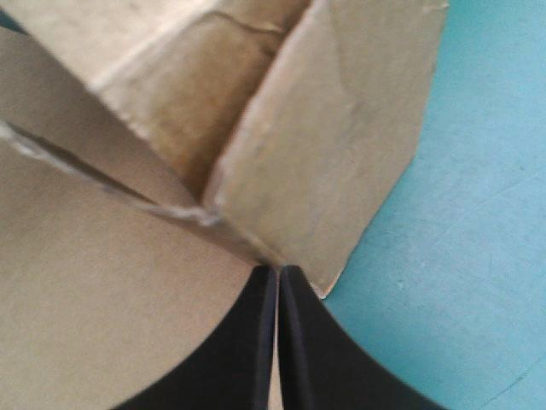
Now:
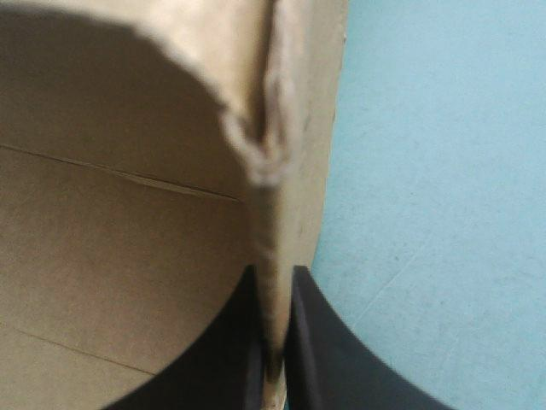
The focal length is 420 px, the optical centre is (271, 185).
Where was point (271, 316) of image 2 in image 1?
on the gripper
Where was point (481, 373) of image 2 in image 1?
out of view
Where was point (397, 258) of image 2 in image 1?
[522, 168]
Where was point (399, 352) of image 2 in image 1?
[501, 252]
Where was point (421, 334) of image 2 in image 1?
[530, 241]
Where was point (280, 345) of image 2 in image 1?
on the gripper
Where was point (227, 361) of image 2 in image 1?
on the gripper
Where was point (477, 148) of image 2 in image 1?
out of view
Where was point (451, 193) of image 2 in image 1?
out of view
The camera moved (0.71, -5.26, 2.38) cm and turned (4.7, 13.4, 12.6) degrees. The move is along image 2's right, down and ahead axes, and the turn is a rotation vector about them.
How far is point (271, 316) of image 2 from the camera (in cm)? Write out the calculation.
Match in image 1: it moves with the camera, so can't triangulate
Depth ≈ 9.5 cm
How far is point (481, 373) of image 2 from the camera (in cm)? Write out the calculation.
Match in image 1: out of view, so can't triangulate
Depth ≈ 21.1 cm
